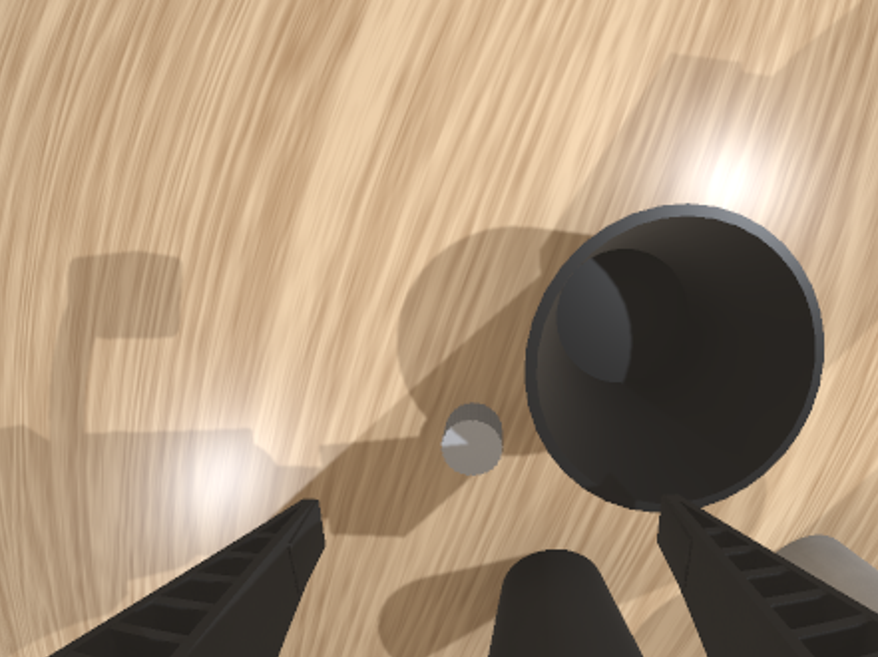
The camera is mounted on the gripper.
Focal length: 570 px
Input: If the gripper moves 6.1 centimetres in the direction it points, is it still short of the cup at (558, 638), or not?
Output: No
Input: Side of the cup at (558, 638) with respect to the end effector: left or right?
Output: right
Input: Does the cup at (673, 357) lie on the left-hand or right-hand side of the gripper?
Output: right
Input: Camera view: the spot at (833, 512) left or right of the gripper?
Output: right
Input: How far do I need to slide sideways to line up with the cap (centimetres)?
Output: left: 0.7
